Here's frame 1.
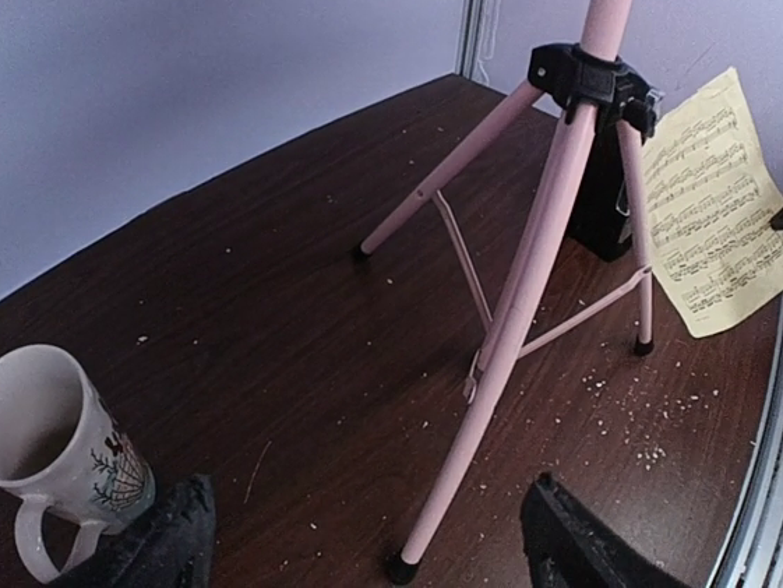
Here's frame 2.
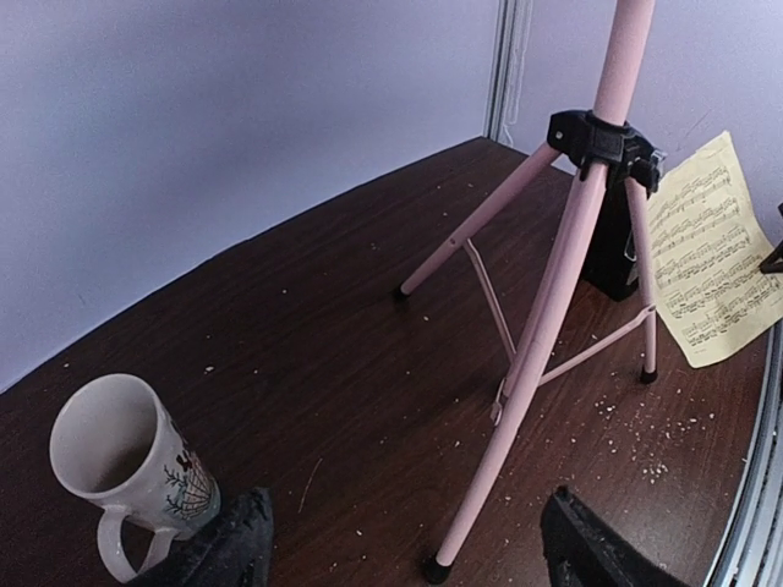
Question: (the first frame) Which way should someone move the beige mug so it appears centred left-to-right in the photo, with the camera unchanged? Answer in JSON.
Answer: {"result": "right"}

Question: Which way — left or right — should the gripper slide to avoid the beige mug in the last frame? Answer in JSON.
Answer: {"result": "right"}

